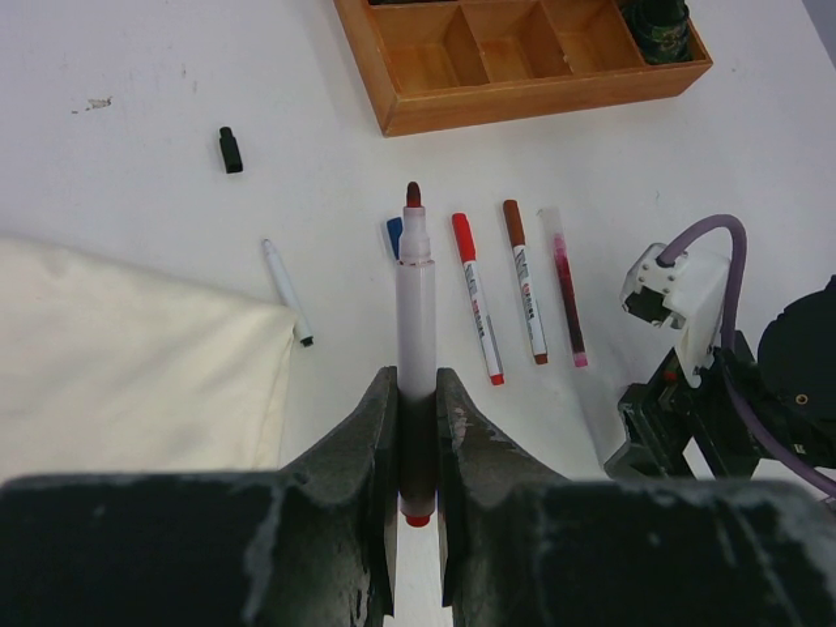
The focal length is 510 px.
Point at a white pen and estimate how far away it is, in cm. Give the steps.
Position in the image: (280, 274)
Opposite edges: (264, 239), (309, 345)
Size in pixels = sqrt((309 - 264)^2 + (345 - 239)^2) = 115 px
True size: about 8.4 cm
Distance = focal length * true size / size in pixels = 510 * 8.4 / 115 = 37.3 cm
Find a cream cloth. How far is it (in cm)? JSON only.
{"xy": [135, 369], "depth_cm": 31.2}
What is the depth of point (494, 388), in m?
0.390
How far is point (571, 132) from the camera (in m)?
0.486
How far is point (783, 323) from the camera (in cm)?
21.9
